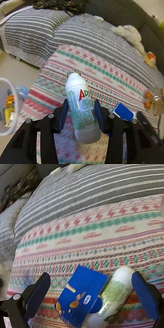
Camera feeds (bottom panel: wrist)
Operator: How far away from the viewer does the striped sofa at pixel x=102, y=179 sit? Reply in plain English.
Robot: Seen from the camera, the striped sofa at pixel x=102, y=179 lies at a depth of 26.5 cm.
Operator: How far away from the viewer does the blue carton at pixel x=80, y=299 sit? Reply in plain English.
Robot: Seen from the camera, the blue carton at pixel x=80, y=299 lies at a depth of 14.7 cm.
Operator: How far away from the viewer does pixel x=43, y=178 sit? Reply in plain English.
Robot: Seen from the camera, pixel x=43, y=178 lies at a depth of 65.5 cm.
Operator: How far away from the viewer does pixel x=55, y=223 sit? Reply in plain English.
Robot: Seen from the camera, pixel x=55, y=223 lies at a depth of 30.6 cm.
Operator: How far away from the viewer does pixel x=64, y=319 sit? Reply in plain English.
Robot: Seen from the camera, pixel x=64, y=319 lies at a depth of 14.3 cm.
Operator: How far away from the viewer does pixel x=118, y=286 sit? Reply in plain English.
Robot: Seen from the camera, pixel x=118, y=286 lies at a depth of 13.4 cm.
